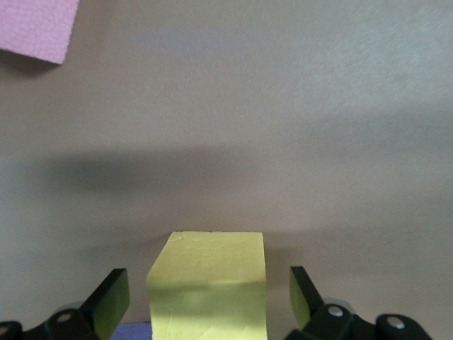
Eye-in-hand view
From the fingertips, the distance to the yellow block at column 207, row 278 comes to 2.8cm.
